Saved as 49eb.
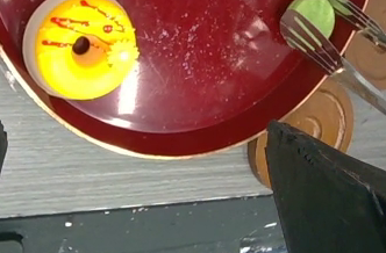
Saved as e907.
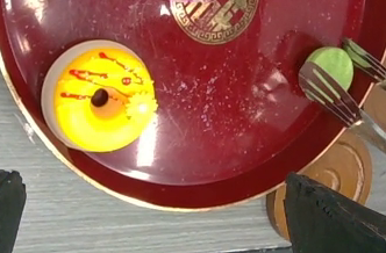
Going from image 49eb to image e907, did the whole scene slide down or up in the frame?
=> down
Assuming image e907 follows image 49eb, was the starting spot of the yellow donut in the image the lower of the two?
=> no
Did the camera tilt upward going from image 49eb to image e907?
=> yes
